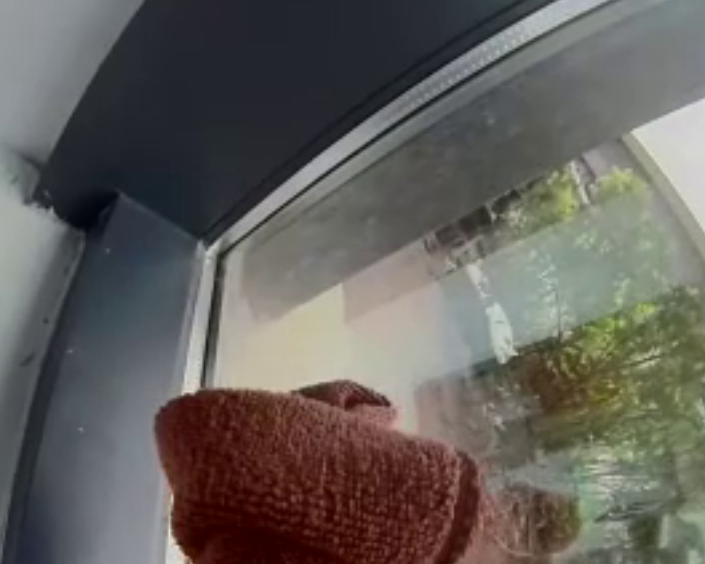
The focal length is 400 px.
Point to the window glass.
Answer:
(655,372)

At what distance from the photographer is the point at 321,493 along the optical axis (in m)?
0.071

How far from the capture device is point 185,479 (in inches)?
2.77

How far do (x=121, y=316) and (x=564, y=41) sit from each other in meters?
0.262

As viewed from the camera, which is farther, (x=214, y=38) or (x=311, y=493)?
(x=214, y=38)

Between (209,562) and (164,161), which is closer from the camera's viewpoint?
(209,562)

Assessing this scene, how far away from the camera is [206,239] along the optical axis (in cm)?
26.7

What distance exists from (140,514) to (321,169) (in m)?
0.206

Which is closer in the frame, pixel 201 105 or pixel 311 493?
pixel 311 493

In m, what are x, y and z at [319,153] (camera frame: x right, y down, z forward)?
(-0.018, -0.073, 0.232)

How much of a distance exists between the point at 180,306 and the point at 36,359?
88 mm

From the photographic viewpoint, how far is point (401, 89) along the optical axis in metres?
0.206

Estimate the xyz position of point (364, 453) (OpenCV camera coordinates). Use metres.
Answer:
(0.003, 0.036, 0.080)

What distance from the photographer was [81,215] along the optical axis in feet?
0.779

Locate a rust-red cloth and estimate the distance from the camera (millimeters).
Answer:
(295, 506), 69 millimeters

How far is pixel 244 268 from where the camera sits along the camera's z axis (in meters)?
0.276

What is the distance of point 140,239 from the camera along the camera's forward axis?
22.7cm

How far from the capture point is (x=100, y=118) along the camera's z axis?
19.6 centimetres
